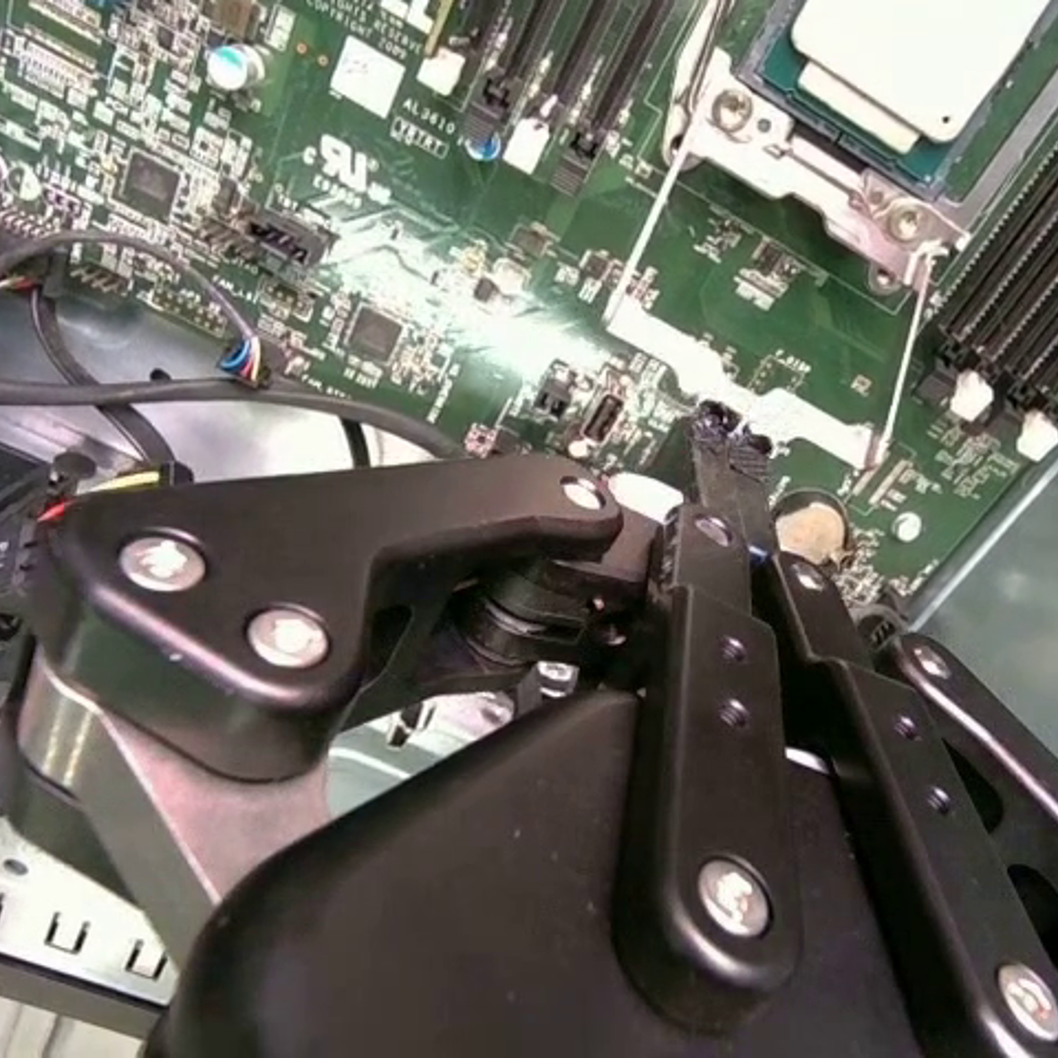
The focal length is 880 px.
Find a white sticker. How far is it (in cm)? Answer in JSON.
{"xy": [369, 76], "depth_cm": 18.7}
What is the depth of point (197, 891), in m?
0.061
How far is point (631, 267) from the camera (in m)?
0.204
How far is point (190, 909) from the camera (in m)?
0.062
